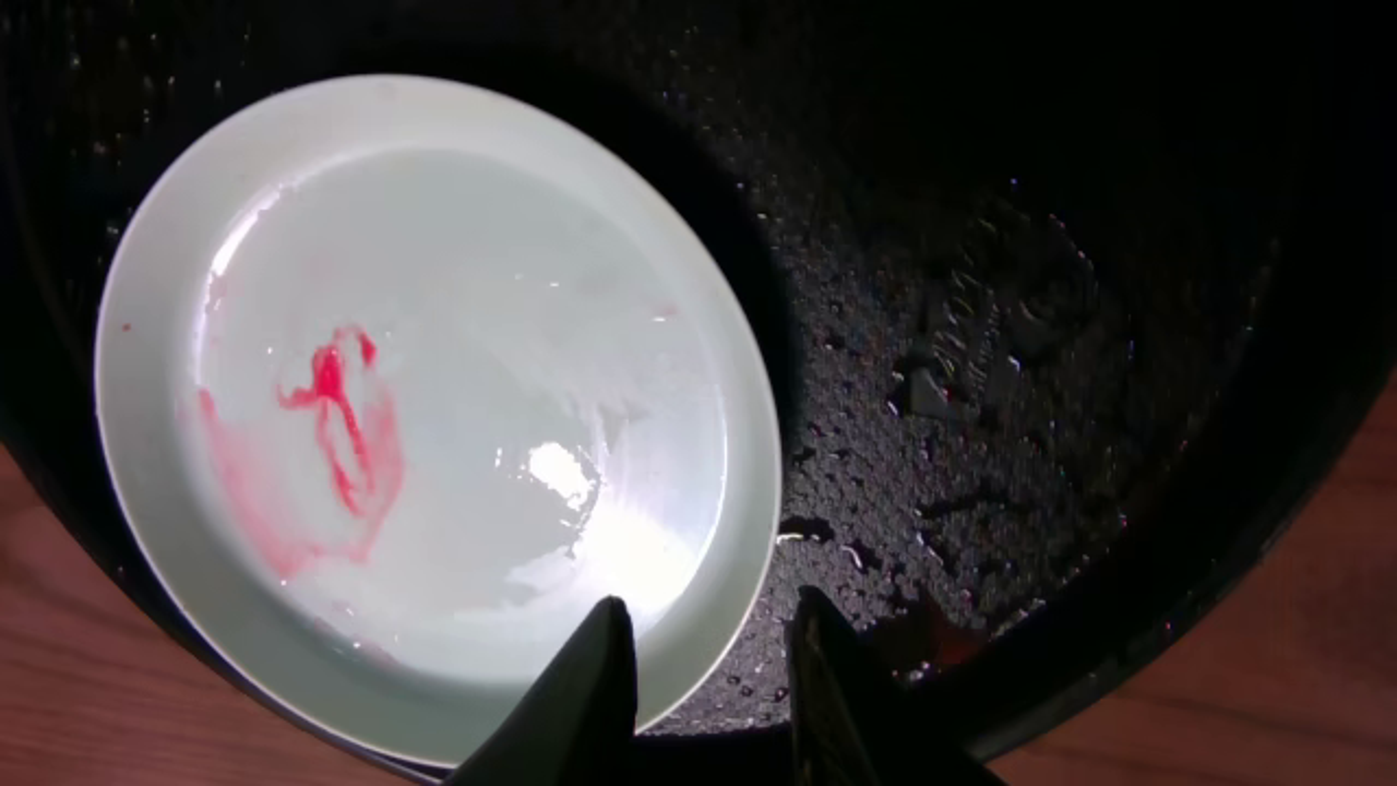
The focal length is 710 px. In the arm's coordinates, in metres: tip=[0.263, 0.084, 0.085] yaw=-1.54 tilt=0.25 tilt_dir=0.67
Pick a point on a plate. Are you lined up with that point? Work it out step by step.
Plate: pixel (439, 413)
Going straight down, the gripper lands at: (745, 453)
Offset right in the picture ~ -0.085 m
Offset up in the picture ~ 0.005 m
Picture right, in the arm's axes = (cos(yaw), sin(yaw)) = (cos(-1.54), sin(-1.54)) = (0.031, -1.000)
Picture up, in the arm's axes = (-sin(yaw), cos(yaw)) = (1.000, 0.031)
Move = offset right * picture right + offset up * picture up = -0.085 * (0.031, -1.000) + 0.005 * (1.000, 0.031) = (0.002, 0.085) m
New position = tip + move = (0.263, 0.084) + (0.002, 0.085) = (0.265, 0.169) m
Distance to move = sqrt(0.002**2 + 0.085**2) = 0.085 m
Lined up (within 0.02 m)? 0.085 >= 0.02, so no
